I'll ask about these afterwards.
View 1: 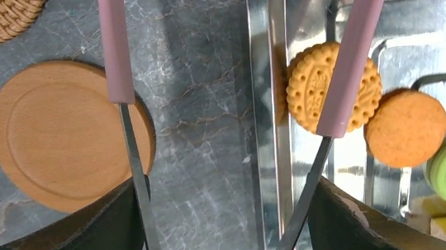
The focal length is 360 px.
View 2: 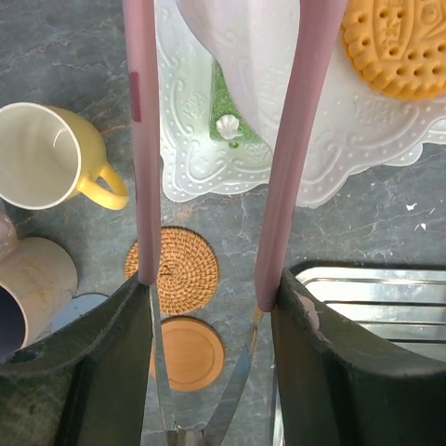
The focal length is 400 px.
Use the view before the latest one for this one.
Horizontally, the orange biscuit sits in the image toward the right.
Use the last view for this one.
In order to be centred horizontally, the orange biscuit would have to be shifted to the left.
